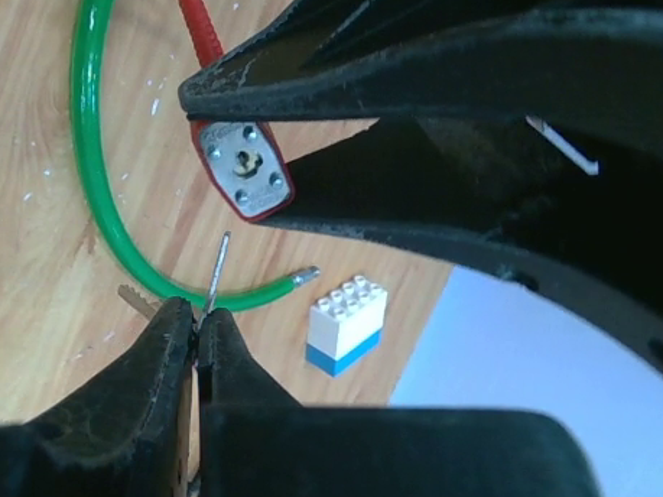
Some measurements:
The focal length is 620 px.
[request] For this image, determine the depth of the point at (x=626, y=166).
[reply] Around 140 millimeters.
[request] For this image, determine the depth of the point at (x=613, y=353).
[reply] Around 673 millimeters.
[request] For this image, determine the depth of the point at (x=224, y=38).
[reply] Around 324 millimeters.
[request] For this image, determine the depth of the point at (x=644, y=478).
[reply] Around 644 millimeters.
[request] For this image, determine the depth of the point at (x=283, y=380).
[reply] Around 525 millimeters.
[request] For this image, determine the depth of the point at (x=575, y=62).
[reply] Around 95 millimeters.
